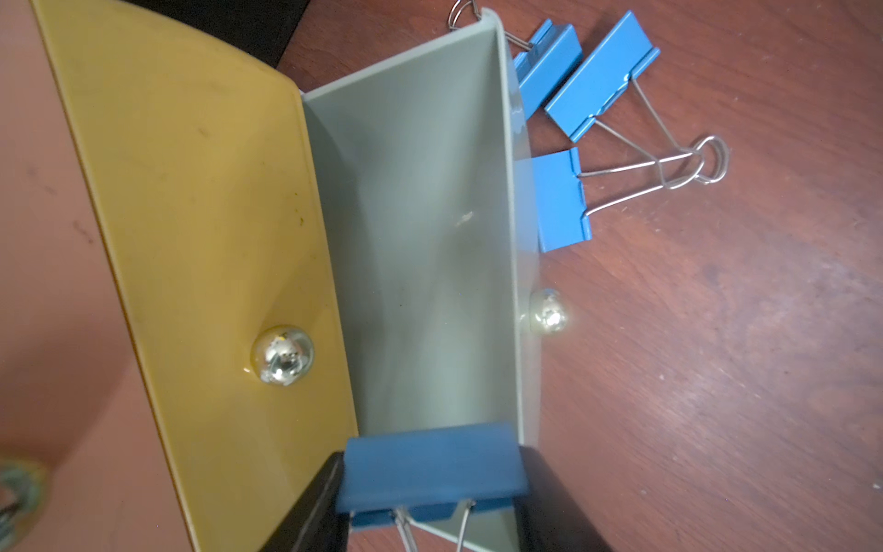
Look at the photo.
[request] Give your best guess for how wide the blue binder clip at [621, 58] is.
[a] 2.6 cm
[b] 12.4 cm
[c] 5.7 cm
[reply] a
[request] Along the viewing direction, how far away is the blue binder clip at [621, 58]?
[a] 15.9 cm
[b] 1.7 cm
[c] 3.6 cm
[d] 7.5 cm
[reply] a
